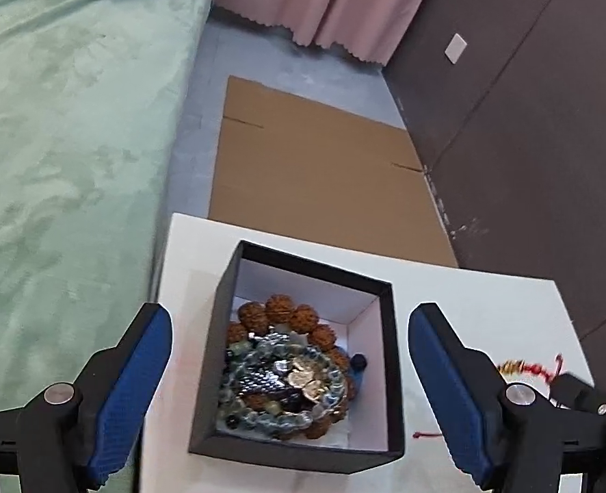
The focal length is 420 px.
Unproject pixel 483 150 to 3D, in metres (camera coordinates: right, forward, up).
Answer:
(0.508, 1.079, 0.255)

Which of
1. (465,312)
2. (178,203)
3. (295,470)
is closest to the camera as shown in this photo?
(295,470)

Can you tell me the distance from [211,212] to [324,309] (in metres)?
0.667

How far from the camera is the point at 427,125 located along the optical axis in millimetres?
1354

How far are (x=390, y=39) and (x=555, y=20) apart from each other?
0.814 meters

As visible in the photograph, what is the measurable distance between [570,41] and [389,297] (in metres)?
0.954

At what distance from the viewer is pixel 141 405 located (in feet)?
0.289

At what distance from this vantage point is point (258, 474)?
8.56 inches

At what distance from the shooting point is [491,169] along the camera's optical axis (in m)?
1.044

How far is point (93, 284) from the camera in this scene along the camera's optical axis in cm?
24.9

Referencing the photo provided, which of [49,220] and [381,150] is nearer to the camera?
[49,220]

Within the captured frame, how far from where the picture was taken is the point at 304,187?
1.075 m

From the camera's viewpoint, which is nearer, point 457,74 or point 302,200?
point 302,200

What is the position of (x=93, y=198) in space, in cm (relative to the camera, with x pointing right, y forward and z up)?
(-15.6, 28.5, 3.2)

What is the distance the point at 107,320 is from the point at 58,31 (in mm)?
368

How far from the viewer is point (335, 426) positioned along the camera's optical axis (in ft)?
0.814

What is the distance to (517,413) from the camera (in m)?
0.072

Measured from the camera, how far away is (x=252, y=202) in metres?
0.971

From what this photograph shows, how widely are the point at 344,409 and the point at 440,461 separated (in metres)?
0.104

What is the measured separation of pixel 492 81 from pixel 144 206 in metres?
1.106

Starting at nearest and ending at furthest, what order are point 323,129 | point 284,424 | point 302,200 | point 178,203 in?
point 284,424 < point 178,203 < point 302,200 < point 323,129

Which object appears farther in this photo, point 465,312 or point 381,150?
point 381,150

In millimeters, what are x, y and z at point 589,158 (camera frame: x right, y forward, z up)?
(623, 746, 170)
